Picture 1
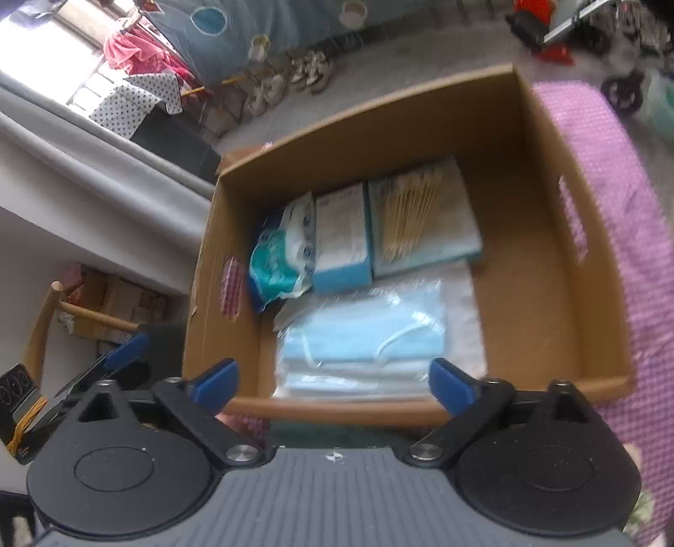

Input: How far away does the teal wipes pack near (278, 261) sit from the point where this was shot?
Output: Depth: 356 mm.
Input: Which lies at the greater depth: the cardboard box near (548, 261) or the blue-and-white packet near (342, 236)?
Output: The blue-and-white packet is deeper.
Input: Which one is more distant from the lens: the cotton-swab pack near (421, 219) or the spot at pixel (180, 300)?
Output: The spot at pixel (180, 300) lies farther out.
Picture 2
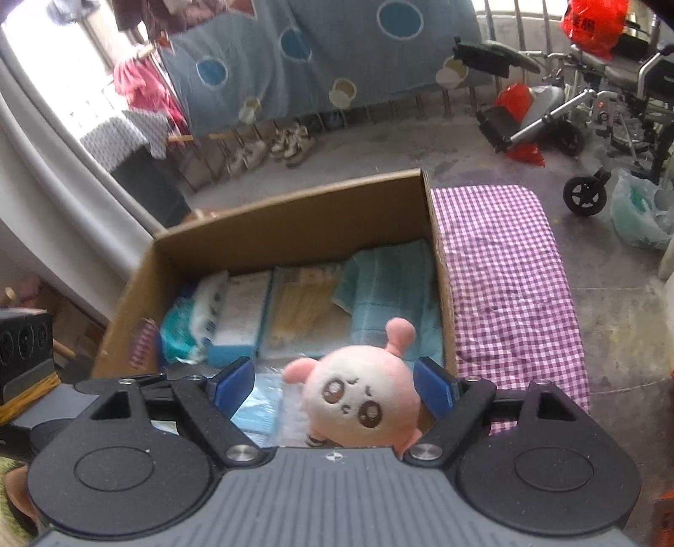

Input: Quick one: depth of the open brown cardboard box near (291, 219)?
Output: 329 mm from the camera.
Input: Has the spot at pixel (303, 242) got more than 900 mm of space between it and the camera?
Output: Nope
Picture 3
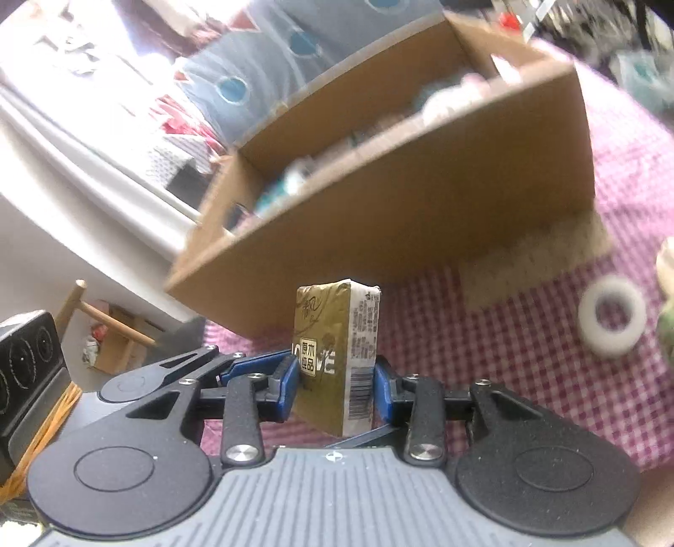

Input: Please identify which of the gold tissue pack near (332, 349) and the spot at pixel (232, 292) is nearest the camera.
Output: The gold tissue pack near (332, 349), I think.
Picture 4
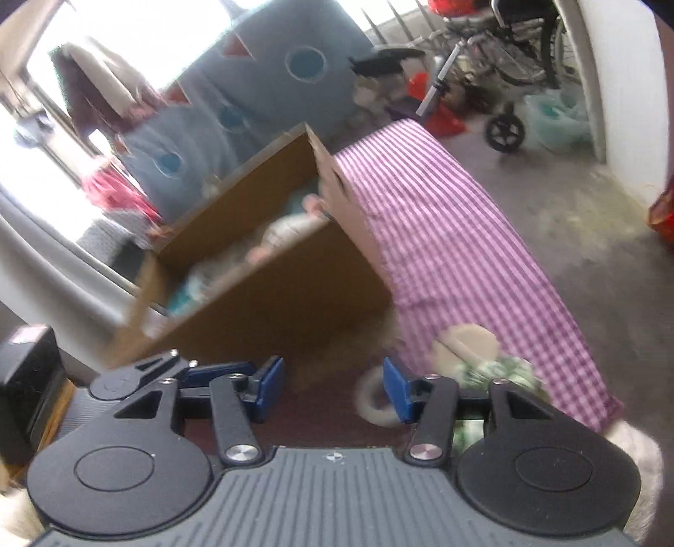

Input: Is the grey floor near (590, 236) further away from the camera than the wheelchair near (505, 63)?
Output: Nope
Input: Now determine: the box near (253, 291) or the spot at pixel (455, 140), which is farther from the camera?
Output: The spot at pixel (455, 140) is the farther one.
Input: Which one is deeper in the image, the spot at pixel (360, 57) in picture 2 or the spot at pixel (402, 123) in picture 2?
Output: The spot at pixel (402, 123) in picture 2 sits farther back.
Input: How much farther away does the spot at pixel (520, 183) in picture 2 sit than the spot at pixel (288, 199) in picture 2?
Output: The spot at pixel (520, 183) in picture 2 is 653 mm farther back.
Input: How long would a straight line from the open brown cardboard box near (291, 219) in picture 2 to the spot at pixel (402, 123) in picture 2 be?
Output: Just about 1400 mm.
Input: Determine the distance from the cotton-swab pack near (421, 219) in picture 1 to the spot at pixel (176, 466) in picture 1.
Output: Just about 315 mm.
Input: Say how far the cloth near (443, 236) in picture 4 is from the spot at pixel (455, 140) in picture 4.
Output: About 1129 mm apart.
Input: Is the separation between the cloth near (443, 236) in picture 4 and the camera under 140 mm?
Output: Nope
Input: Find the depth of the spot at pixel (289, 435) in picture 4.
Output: I'd estimate 268 mm.
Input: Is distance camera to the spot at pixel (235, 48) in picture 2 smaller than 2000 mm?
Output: Yep
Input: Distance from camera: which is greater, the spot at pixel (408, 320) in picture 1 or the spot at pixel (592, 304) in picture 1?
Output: the spot at pixel (408, 320) in picture 1
